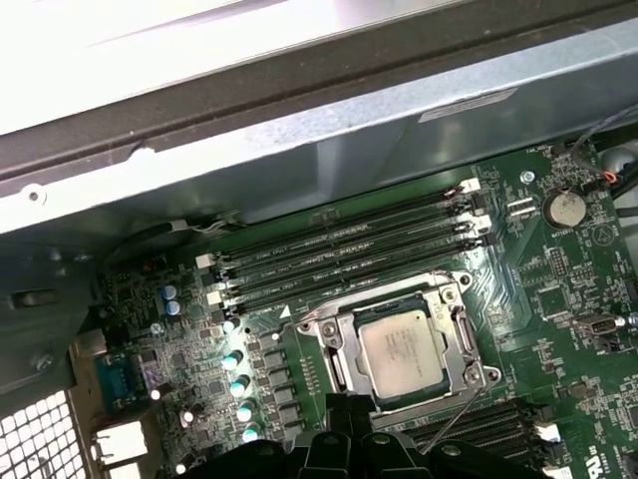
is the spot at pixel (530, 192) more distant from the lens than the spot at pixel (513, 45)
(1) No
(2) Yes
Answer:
2
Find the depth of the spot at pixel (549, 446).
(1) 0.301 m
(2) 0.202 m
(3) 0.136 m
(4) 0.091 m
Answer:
2
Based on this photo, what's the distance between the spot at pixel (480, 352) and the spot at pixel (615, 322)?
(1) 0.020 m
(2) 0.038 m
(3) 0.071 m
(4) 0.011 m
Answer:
3
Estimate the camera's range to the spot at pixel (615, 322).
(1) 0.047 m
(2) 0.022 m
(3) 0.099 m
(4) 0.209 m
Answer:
4
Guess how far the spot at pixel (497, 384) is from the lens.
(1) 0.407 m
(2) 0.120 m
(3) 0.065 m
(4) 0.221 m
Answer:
4
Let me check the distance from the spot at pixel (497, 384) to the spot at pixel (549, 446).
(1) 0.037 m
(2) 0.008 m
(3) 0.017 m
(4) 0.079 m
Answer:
1
